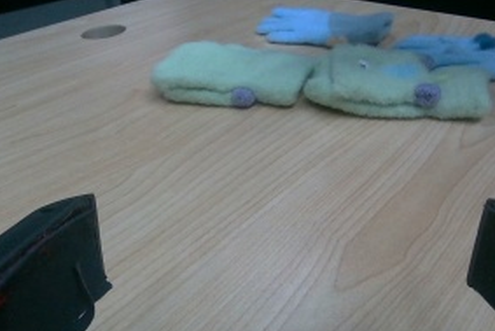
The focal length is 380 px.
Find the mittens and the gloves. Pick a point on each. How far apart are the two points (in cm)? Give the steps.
Mittens: at (228, 74), depth ~ 26.7 cm
Gloves: at (320, 23), depth ~ 36.5 cm
Gap in the image plane ~ 11.7 cm
Depth gap = 36.5 - 26.7 = 9.8 cm
Total distance = sqrt(gap in the image plane**2 + depth gap**2) = sqrt(11.7**2 + 9.8**2) = 15.3 cm
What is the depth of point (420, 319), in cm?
13.7
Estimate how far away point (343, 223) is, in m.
0.176
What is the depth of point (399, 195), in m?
0.189
